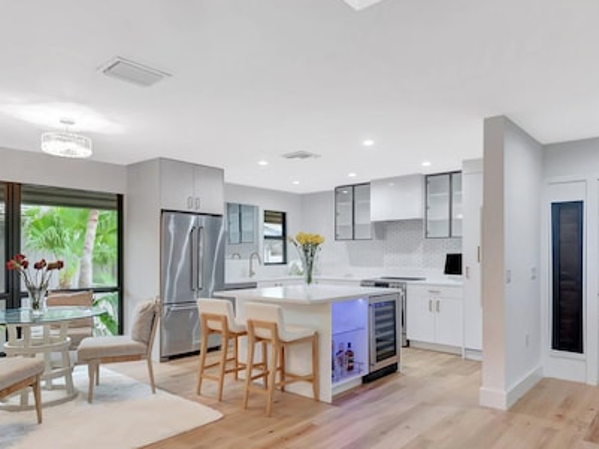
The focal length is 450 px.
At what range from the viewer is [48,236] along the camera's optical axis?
560cm

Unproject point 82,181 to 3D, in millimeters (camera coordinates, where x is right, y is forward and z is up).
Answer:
(-2623, 5697, 509)

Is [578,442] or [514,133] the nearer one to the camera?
[578,442]

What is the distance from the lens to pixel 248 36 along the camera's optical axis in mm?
2512

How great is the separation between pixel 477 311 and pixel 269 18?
4352mm

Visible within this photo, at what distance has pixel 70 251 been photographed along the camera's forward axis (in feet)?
18.9

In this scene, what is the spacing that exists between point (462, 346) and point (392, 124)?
3.09m

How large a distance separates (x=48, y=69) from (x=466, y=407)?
3992 mm

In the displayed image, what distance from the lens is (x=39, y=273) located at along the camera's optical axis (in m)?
5.26

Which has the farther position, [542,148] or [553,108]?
[542,148]

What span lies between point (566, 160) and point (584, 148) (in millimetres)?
191

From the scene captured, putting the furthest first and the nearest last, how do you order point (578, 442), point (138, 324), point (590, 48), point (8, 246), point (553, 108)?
point (8, 246), point (138, 324), point (553, 108), point (578, 442), point (590, 48)

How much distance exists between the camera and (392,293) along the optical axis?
482cm

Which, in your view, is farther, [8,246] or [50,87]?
[8,246]

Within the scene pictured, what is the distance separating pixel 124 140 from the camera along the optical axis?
481cm

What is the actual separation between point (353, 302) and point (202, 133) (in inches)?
87.6

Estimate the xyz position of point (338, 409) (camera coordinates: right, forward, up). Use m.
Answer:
(0.33, 3.74, -1.58)

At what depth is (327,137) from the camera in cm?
462

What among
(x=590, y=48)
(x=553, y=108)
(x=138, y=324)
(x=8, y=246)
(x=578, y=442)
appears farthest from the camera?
(x=8, y=246)

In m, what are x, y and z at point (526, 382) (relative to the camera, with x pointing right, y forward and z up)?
(2.16, 4.09, -1.50)

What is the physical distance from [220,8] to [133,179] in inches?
164

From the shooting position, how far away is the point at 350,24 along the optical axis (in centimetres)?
236

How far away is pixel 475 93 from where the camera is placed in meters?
3.29
